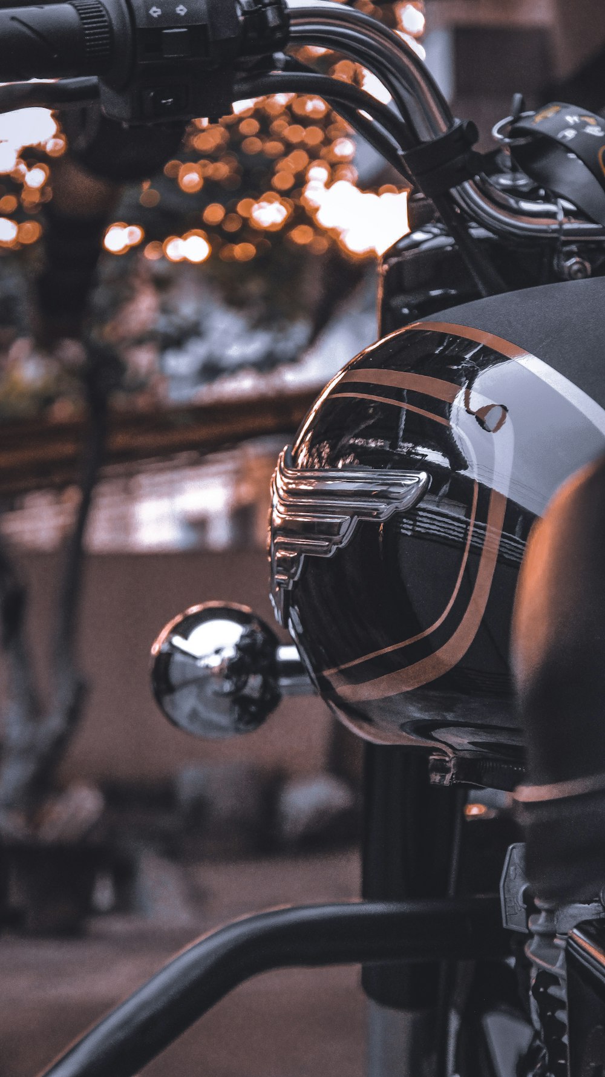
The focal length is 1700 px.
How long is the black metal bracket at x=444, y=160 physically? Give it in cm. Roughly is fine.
approximately 5cm
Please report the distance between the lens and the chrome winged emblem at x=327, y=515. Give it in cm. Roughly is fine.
approximately 99cm
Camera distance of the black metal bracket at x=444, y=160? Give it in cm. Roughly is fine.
approximately 106cm
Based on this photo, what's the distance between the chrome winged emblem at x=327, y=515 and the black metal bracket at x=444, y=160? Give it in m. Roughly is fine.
approximately 0.25m
